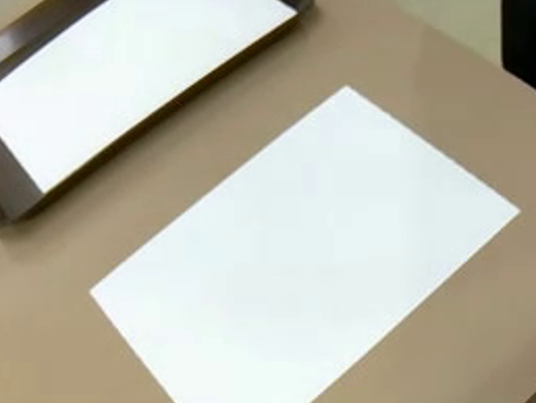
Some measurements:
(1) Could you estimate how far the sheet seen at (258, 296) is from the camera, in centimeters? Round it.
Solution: 58 cm
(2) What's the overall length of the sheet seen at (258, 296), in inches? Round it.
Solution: 12 in
